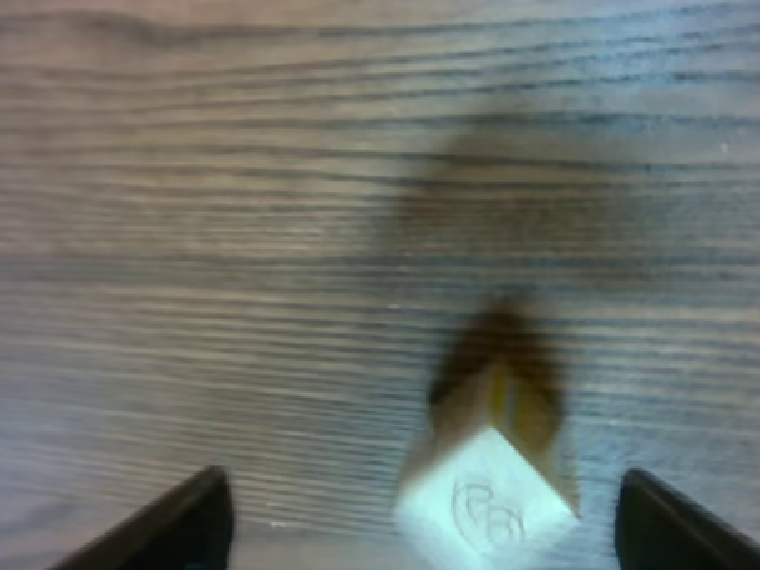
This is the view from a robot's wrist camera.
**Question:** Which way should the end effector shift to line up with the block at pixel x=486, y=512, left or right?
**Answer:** right

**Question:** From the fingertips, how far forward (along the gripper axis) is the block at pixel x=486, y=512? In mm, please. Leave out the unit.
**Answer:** 14

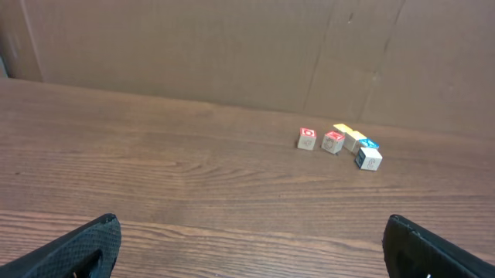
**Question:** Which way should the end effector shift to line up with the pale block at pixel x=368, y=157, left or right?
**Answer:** right

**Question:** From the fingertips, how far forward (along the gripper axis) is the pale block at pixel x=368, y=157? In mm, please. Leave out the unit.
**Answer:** 307

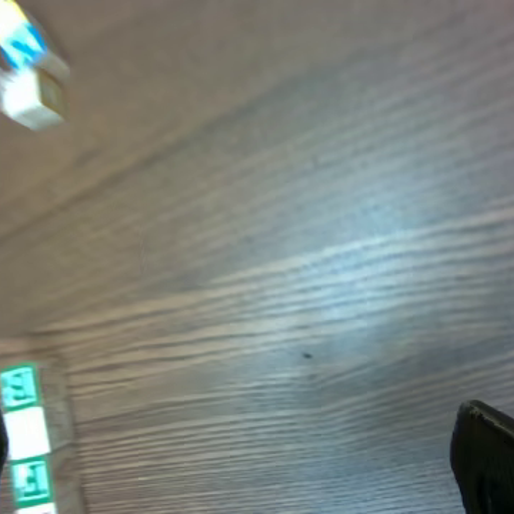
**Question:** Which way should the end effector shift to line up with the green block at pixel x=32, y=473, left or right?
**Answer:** left

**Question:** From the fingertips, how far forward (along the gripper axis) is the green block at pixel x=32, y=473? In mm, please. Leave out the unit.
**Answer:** 142

